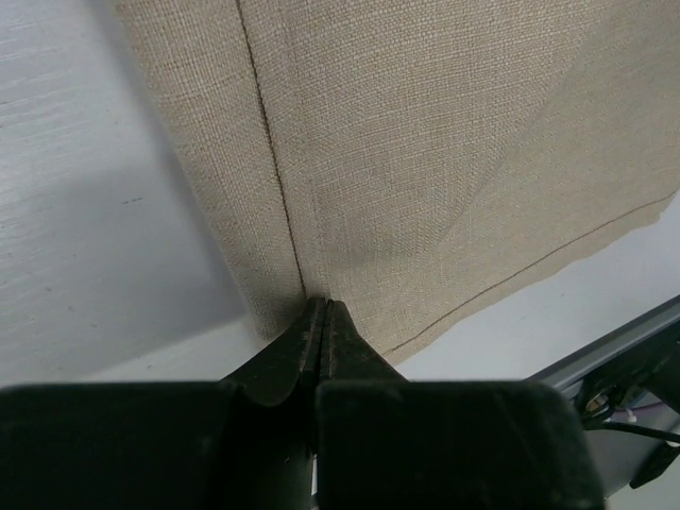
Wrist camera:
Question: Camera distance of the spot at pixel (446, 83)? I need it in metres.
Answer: Approximately 0.127 m.

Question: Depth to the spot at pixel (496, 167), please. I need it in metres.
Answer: Looks like 0.156 m.

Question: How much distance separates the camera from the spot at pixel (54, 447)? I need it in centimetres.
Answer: It's roughly 3.1 cm from the lens.

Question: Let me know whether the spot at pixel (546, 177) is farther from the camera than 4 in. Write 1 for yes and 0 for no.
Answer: 1

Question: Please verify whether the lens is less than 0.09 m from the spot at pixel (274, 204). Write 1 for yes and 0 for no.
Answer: 0

